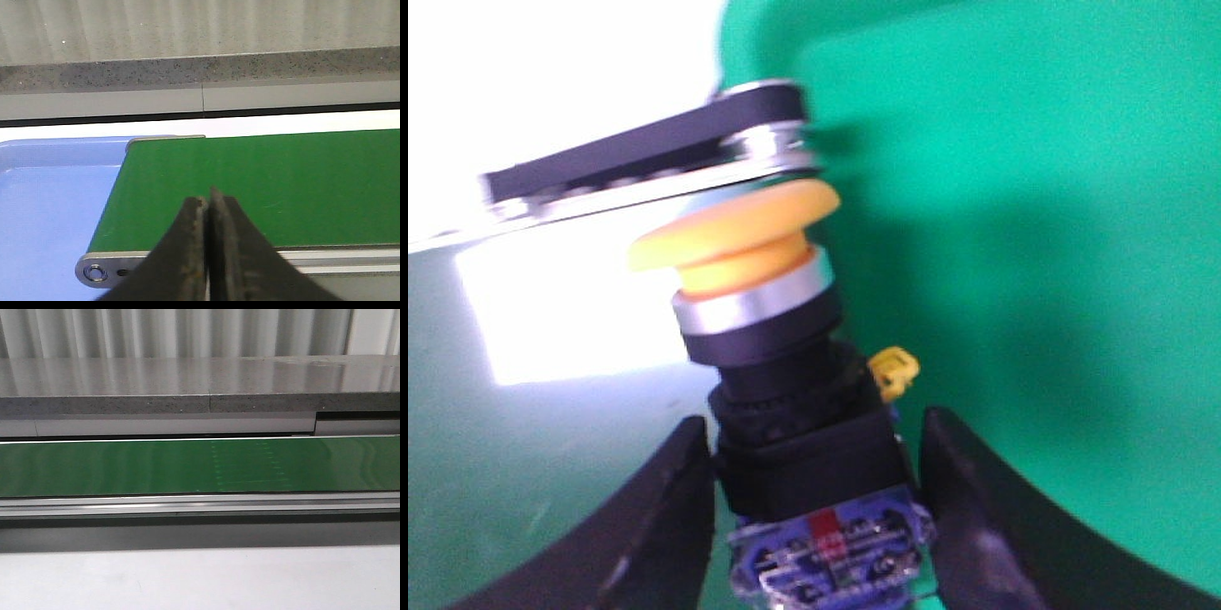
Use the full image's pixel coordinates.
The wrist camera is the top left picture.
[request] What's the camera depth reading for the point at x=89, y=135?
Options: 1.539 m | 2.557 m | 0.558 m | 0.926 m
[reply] 0.558 m
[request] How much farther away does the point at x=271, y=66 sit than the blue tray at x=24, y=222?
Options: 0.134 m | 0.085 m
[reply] 0.134 m
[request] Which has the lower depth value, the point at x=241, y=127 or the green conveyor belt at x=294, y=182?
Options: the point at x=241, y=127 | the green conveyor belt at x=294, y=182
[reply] the green conveyor belt at x=294, y=182
